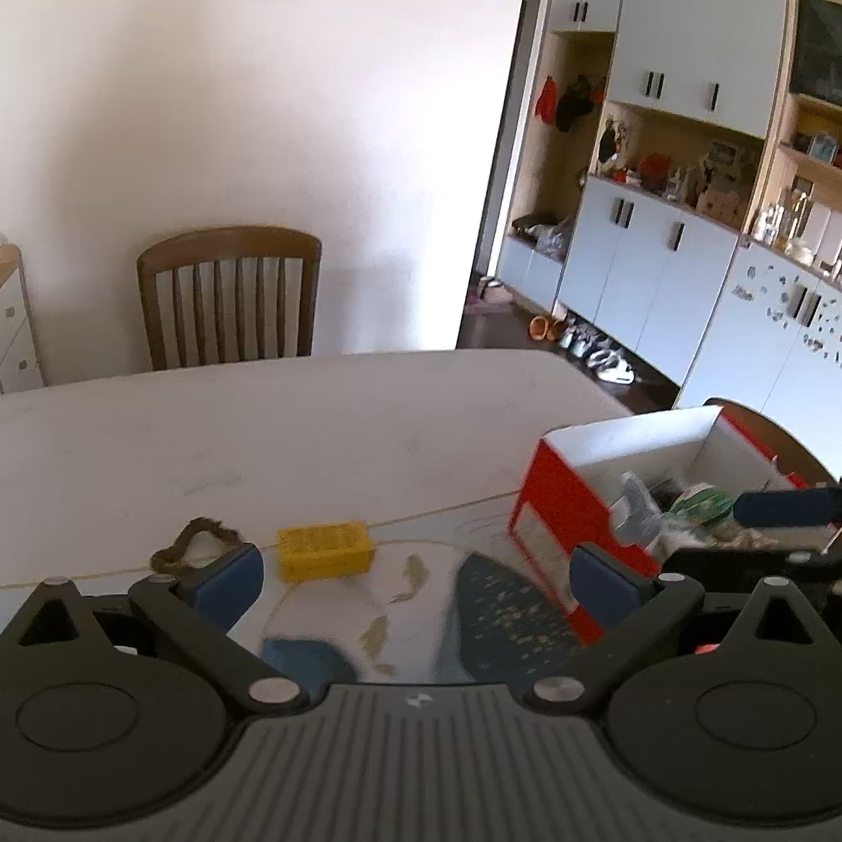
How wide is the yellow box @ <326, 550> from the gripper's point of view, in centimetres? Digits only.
4.1
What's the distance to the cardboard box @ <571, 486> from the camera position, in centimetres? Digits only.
35.6
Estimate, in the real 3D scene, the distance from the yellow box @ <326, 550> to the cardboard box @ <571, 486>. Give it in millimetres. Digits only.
192
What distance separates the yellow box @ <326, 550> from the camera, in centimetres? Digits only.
35.6
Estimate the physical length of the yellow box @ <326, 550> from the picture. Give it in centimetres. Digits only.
7.4
